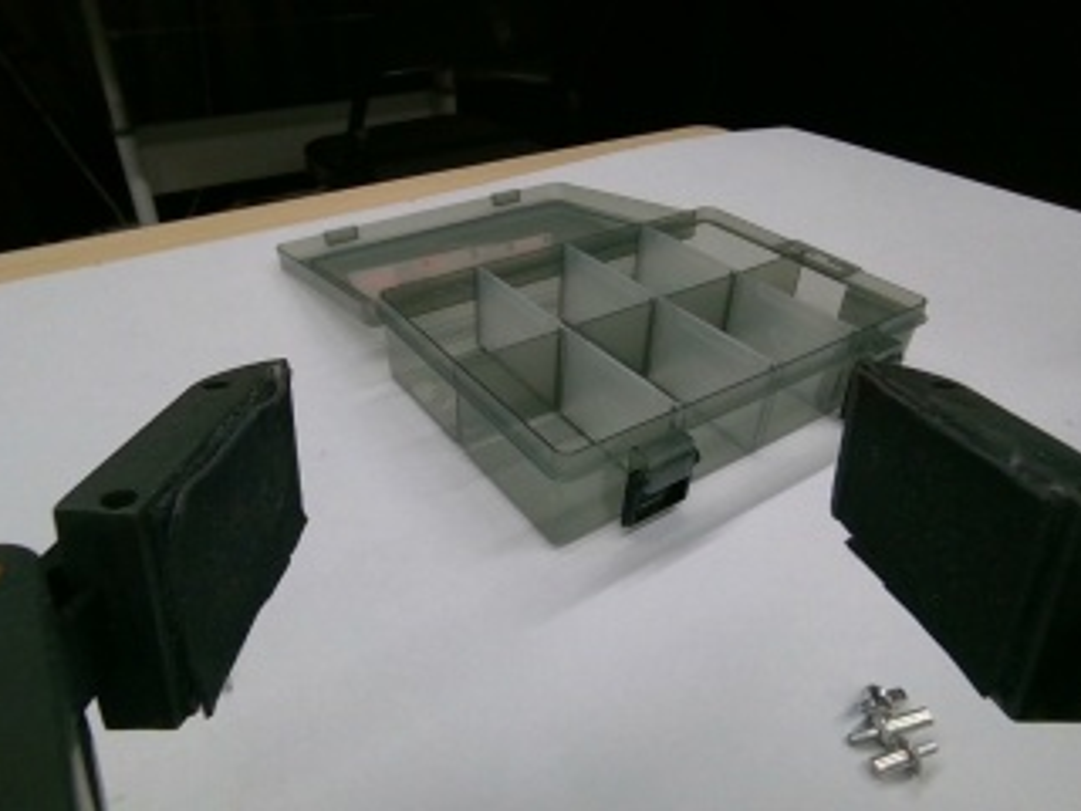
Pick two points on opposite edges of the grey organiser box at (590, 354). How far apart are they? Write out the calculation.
Physical size ≈ 21.9 cm
Edge pixels: (408, 395), (893, 286)
Apparent size = √((893 - 408)² + (395 - 286)²) = 497 px
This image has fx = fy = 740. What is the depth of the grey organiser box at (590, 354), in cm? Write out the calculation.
Distance from the camera = focal length × physical size / apparent size = 740 × 21.9 / 497 = 32.6 cm
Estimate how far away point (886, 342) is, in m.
0.29
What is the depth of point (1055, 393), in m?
0.33
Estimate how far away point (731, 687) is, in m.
0.20
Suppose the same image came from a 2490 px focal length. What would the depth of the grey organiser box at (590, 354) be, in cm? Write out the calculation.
Distance from the camera = focal length × physical size / apparent size = 2490 × 21.9 / 497 = 109.7 cm
